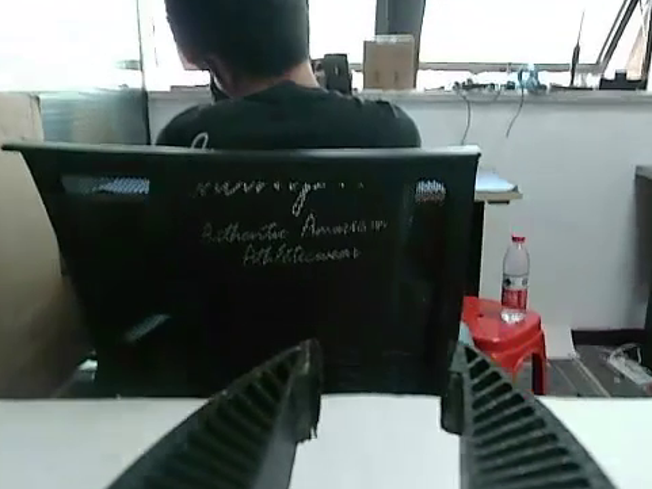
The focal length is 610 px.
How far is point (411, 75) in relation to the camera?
215.3 cm

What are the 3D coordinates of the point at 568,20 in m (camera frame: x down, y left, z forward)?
(-0.782, -0.848, 2.105)

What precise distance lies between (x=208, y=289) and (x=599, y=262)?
6.345 ft

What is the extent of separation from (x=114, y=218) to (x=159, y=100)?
5.311 ft

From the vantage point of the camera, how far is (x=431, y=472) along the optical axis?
44.0 cm

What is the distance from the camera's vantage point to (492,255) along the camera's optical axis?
231.1cm

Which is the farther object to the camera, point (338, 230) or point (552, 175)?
point (552, 175)

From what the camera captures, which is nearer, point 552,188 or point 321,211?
point 321,211

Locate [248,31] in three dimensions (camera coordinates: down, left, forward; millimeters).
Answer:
(-286, 103, 841)

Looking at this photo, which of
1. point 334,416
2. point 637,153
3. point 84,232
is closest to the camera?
point 334,416

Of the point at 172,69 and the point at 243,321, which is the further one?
the point at 172,69

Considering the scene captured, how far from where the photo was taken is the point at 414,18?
2.148 metres

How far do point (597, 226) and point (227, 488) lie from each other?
7.820ft

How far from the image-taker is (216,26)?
841 millimetres

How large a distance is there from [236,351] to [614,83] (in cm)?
192.8

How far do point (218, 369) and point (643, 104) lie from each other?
76.68 inches

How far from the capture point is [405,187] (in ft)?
2.245

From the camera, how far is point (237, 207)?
27.22 inches

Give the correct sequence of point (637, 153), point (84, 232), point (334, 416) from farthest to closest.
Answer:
point (637, 153)
point (84, 232)
point (334, 416)

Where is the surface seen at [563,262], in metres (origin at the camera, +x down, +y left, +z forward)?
(0.067, -0.909, 2.285)

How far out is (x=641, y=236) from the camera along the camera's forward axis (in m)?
2.228

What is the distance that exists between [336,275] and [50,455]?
0.359 m

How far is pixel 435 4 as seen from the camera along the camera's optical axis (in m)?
2.139
